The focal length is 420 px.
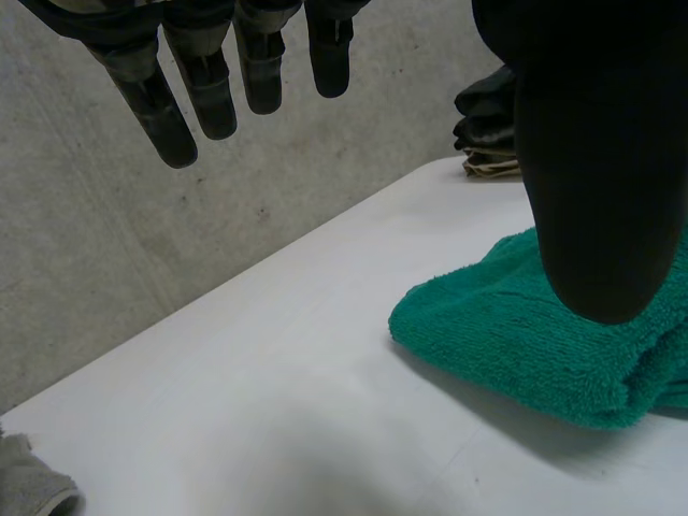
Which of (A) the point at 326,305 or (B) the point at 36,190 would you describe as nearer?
(A) the point at 326,305

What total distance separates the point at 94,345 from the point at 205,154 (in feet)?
1.096

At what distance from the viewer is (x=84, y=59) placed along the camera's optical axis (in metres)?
0.571

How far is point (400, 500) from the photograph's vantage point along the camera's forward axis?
22.4 cm

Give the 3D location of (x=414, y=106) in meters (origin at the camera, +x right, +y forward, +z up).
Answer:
(0.155, 0.939, 0.346)

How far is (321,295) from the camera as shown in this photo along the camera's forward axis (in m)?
0.504

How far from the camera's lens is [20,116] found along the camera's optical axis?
536 millimetres

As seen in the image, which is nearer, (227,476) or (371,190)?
(227,476)

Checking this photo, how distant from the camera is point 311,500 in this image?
245 millimetres

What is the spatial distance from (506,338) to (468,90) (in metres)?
0.534

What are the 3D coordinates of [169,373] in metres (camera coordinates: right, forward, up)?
(-0.195, 0.466, -0.124)

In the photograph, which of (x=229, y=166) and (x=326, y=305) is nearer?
(x=326, y=305)

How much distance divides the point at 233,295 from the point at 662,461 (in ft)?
1.771

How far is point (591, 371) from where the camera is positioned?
198 mm

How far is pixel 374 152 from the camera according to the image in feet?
2.900

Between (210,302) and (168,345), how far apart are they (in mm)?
106

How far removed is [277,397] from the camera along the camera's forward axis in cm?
34.9
